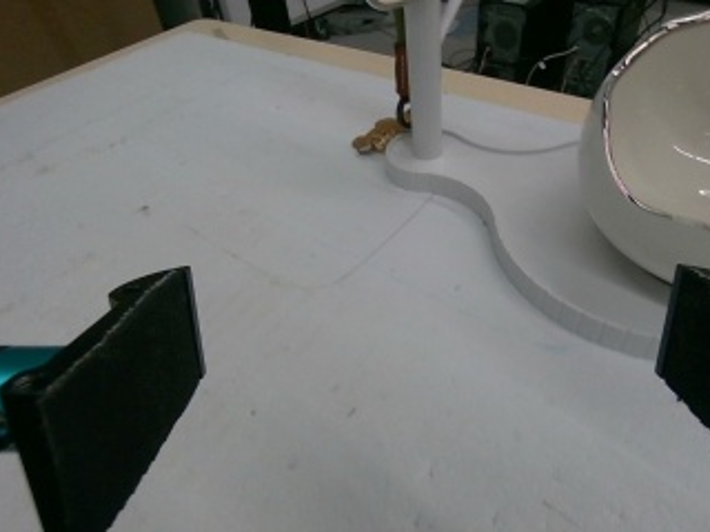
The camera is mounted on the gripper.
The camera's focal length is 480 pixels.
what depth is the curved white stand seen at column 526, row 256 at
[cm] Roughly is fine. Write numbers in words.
Twenty-five centimetres
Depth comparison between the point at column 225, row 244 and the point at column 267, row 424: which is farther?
The point at column 225, row 244
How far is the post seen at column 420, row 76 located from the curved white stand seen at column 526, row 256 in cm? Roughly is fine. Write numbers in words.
Thirteen centimetres
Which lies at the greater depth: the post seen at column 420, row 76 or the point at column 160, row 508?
The post seen at column 420, row 76
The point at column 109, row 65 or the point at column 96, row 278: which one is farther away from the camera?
The point at column 109, row 65
